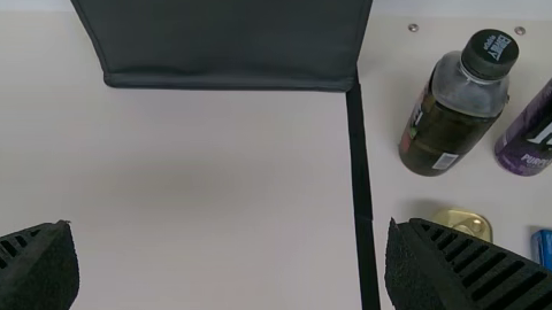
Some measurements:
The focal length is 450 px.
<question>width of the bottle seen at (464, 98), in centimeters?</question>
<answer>6.7</answer>
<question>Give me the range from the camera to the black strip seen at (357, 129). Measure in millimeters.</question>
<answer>524</answer>
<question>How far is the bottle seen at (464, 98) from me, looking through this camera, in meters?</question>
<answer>0.385</answer>
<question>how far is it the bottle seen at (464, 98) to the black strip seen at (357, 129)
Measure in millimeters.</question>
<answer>153</answer>
